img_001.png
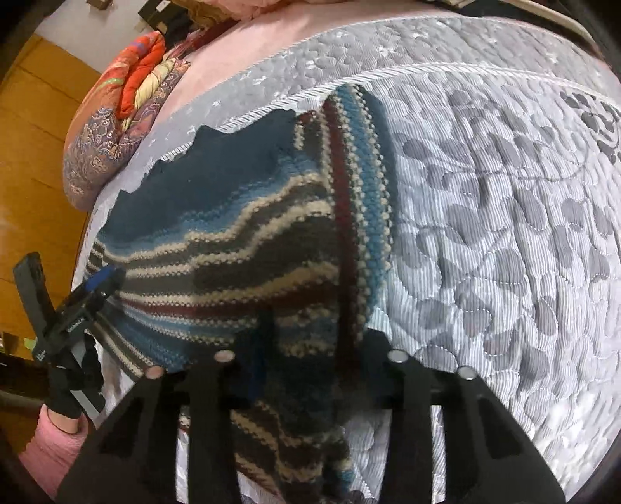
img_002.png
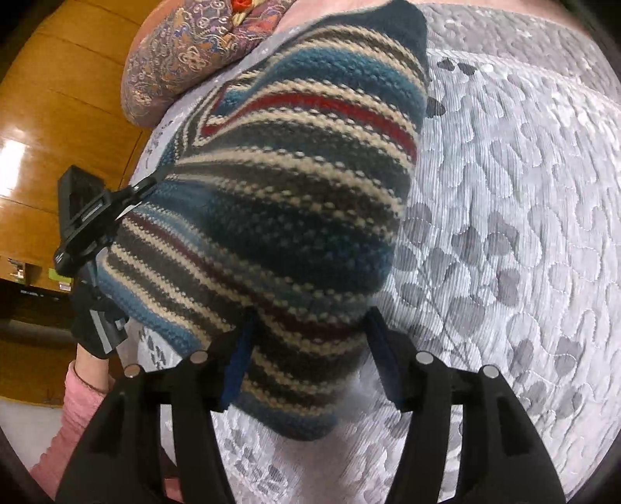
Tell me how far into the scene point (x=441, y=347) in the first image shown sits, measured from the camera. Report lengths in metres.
Estimated at 0.097 meters.

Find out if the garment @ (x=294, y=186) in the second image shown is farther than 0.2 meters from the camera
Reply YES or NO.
NO

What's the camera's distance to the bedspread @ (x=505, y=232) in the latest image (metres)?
Looks like 0.104 meters.

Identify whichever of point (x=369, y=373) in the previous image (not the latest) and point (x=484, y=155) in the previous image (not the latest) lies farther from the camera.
point (x=484, y=155) in the previous image (not the latest)

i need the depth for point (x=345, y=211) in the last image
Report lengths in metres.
Depth: 0.095 meters.

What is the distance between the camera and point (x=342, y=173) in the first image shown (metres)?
That's 0.109 meters.

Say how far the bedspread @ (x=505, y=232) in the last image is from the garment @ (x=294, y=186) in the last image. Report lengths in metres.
My estimate is 0.120 meters.

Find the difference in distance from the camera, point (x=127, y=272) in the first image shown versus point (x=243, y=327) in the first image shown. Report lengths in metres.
About 0.084 meters.

